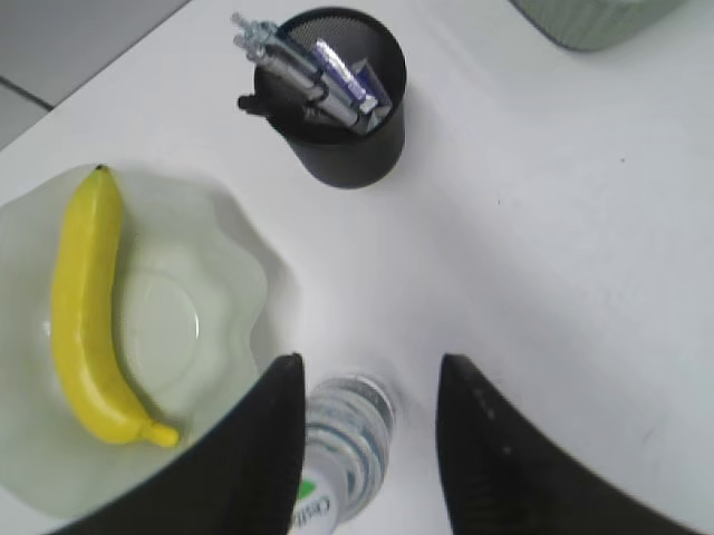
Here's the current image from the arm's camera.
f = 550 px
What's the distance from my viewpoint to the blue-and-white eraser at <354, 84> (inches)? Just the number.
12.4
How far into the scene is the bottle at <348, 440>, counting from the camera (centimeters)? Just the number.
23.5
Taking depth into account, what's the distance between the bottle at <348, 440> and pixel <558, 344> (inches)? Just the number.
7.3
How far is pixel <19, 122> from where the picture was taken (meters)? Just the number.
0.403
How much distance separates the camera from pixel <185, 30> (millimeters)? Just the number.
409
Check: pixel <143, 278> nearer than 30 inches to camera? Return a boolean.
true
